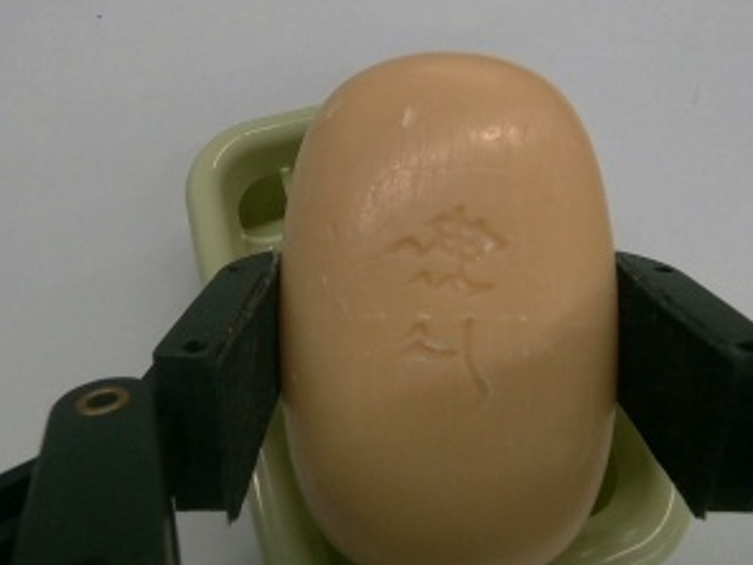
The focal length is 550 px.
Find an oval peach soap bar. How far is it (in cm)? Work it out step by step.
Location: (449, 293)
Opposite edges: (281, 309), (614, 309)
Apparent size = 614 - 281 = 333 px
Physical size: about 5.1 cm
Distance from the camera = focal length * physical size / apparent size = 550 * 5.1 / 333 = 8.4 cm
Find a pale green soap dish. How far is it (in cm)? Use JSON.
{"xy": [637, 523], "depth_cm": 10.4}
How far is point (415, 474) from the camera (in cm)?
7.6
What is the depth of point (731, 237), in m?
0.167
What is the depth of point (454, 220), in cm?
7.9
